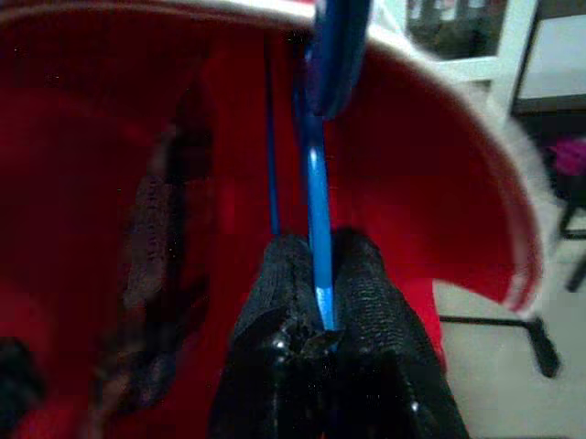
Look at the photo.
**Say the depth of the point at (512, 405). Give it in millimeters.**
838 millimeters

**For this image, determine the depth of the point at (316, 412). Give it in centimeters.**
5.9 centimeters

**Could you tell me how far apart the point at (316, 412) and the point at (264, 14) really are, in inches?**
2.9 inches

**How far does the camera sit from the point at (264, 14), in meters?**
0.072 meters

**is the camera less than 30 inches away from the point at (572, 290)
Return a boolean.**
false

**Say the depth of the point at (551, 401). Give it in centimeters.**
83.7 centimeters

